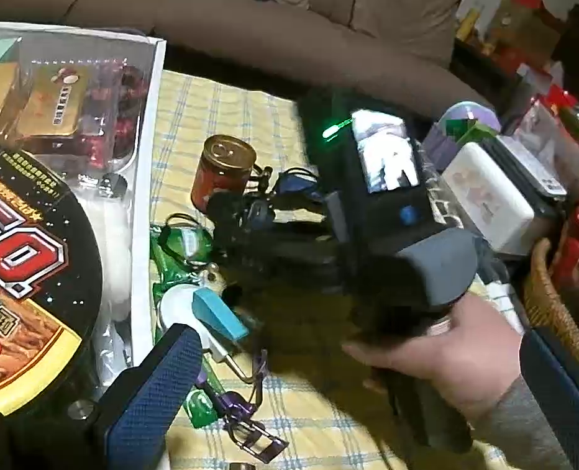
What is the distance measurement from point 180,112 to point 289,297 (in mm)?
289

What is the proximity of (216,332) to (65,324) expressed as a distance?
5.00 inches

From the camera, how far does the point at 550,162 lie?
0.471m

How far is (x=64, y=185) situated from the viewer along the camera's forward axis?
189 mm

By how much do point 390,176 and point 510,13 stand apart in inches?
87.90

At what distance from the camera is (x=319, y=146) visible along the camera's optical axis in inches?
7.05

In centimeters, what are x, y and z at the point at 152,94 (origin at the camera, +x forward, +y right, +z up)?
(27.4, -11.1, 10.7)

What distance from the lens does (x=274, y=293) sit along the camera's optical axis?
1.024 ft

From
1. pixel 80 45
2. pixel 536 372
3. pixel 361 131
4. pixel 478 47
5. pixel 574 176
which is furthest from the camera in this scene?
pixel 478 47

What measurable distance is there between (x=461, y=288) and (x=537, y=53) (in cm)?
228.8

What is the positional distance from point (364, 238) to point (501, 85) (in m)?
1.522

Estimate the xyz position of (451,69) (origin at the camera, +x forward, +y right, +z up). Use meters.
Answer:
(1.536, 0.724, 0.768)

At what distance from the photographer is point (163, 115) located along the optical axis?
1.461ft

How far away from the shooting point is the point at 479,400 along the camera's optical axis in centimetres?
16.0

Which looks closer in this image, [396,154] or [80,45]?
[396,154]

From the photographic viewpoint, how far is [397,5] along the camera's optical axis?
4.468 feet

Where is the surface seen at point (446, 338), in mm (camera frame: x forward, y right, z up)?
(177, 78, -53)

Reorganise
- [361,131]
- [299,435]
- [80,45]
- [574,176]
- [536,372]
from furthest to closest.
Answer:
1. [574,176]
2. [80,45]
3. [299,435]
4. [361,131]
5. [536,372]

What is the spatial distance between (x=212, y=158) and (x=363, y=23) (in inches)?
54.10

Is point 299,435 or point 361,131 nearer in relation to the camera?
point 361,131

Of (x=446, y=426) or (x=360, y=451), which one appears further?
(x=360, y=451)

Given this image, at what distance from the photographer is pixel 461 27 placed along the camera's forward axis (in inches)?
66.32

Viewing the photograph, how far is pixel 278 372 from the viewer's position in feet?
0.859
